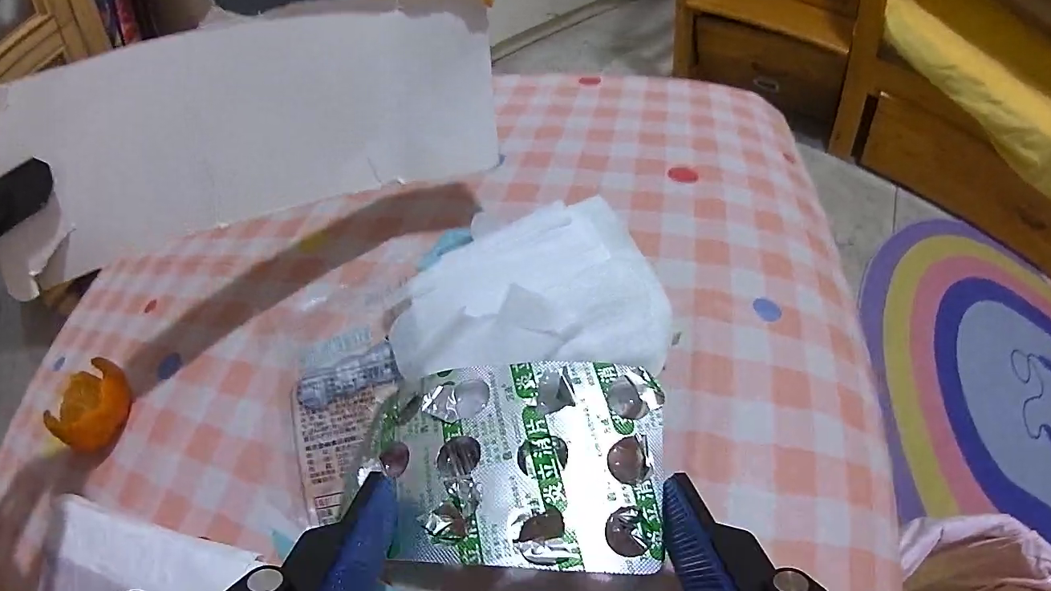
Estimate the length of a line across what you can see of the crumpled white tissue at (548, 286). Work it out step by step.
Actual span ≈ 8.8 cm
Opposite edges: (400, 291), (661, 283)
Span in pixels = √((661 − 400)² + (291 − 283)²) = 261 px
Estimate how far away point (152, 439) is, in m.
0.159
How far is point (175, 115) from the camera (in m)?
0.127
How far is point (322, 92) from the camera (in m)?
0.152
